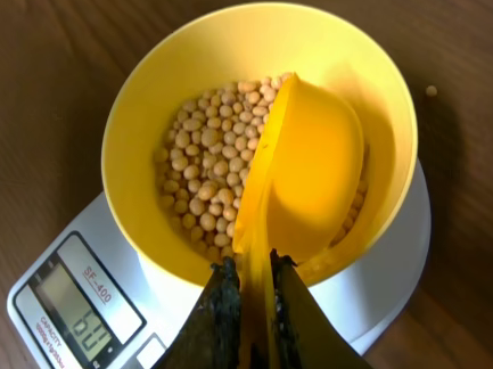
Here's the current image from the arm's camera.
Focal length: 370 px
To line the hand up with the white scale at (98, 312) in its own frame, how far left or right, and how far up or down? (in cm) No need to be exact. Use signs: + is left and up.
8, -8
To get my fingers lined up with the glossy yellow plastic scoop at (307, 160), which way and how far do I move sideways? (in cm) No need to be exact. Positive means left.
-2
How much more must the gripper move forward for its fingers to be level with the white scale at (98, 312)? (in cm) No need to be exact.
7
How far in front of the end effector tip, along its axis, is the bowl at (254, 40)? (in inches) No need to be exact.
4
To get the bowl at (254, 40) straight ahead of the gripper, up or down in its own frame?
up
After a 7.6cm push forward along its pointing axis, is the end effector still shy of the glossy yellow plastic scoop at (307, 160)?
No.
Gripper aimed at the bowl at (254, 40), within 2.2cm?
No.
